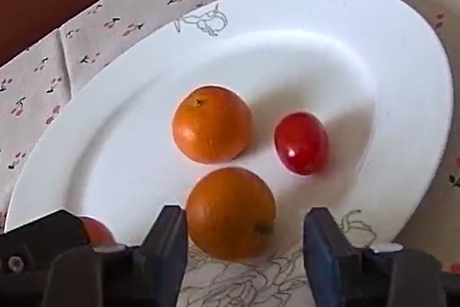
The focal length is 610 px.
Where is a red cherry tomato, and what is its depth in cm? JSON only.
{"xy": [298, 136], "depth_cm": 21.4}
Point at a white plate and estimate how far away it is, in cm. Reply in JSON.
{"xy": [339, 51], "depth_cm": 26.3}
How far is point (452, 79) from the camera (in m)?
0.229
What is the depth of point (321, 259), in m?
0.109
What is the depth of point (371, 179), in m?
0.196
